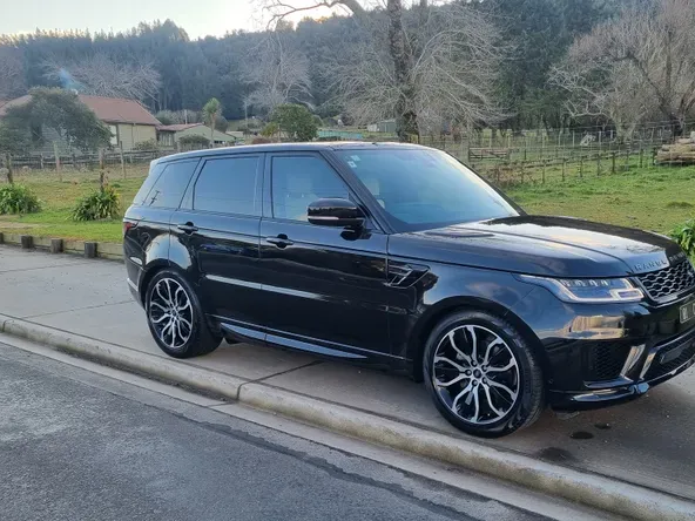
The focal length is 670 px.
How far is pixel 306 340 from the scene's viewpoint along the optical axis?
4.89 metres

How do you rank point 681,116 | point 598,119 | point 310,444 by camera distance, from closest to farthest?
point 310,444, point 681,116, point 598,119

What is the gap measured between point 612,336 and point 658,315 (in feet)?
1.19

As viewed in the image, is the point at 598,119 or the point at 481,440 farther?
the point at 598,119

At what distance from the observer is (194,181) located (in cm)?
593

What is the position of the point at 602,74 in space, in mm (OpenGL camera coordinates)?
(18469, 13470, -47060)

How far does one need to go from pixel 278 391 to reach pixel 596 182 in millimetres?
17996

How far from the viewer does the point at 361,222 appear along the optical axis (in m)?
4.41

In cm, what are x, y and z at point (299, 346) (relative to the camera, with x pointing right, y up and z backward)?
(-35, -64, -496)

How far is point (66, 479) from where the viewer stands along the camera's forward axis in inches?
153

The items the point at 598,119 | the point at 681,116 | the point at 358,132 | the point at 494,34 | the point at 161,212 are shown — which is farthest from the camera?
the point at 598,119

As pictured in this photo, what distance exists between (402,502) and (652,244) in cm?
221

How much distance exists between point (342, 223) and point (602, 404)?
1949mm

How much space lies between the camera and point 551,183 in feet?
68.7

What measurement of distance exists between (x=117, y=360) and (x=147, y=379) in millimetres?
574

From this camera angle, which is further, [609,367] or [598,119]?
[598,119]

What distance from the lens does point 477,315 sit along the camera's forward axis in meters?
3.88

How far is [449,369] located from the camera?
161 inches

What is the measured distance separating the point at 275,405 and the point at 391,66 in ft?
52.6

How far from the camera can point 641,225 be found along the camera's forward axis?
1123cm

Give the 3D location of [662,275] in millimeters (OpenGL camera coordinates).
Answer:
(1874, -88, -3844)

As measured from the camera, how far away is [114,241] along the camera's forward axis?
40.0 feet

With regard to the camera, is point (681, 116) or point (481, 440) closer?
point (481, 440)
